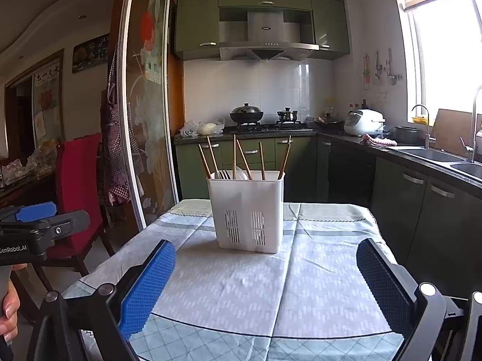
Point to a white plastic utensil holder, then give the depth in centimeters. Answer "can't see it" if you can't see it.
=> (249, 208), 41cm
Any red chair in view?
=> yes
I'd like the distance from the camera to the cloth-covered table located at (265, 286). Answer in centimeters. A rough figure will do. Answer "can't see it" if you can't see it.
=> 35
